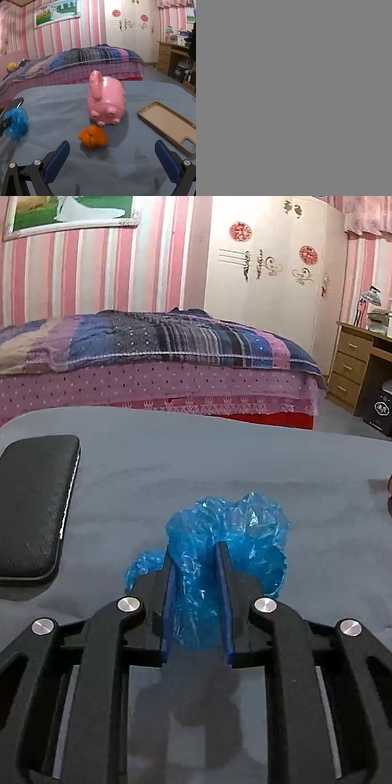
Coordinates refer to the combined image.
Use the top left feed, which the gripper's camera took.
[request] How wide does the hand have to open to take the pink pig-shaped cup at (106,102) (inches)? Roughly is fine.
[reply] 3 in.
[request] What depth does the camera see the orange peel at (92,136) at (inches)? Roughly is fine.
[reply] 6 in.
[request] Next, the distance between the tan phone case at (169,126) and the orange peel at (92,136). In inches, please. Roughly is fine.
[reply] 6 in.
